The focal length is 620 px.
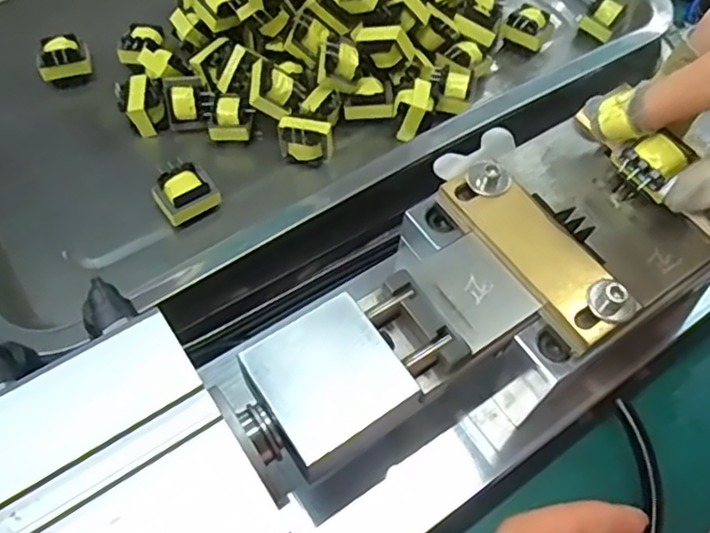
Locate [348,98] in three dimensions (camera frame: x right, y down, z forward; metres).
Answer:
(-0.003, -0.085, 0.315)

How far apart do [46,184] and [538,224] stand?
0.232 m

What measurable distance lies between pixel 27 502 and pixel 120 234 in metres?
0.161

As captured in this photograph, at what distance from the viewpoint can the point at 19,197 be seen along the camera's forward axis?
0.968ft

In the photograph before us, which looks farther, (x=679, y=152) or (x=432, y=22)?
(x=432, y=22)

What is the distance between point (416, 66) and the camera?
31.8 cm

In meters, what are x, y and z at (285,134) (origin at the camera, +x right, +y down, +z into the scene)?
(-0.033, -0.063, 0.300)

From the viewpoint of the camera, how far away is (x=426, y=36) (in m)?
0.329

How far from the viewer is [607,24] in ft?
1.156

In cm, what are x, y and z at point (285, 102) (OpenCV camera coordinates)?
(-3.3, -7.9, 30.0)

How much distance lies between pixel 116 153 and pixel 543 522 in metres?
0.258

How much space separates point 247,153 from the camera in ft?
1.066

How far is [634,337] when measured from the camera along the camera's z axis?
0.343 metres

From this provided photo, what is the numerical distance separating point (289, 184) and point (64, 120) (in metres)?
0.124

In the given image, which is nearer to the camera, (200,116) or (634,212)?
(634,212)

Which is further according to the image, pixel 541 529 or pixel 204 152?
pixel 204 152

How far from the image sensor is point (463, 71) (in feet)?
1.065

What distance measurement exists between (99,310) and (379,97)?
17.6cm

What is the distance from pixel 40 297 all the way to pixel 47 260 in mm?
23

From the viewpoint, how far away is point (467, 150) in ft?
0.919

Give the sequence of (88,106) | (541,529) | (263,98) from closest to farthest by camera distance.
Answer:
(541,529) → (263,98) → (88,106)

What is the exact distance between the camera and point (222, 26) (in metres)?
0.324

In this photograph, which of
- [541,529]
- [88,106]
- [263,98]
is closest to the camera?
[541,529]
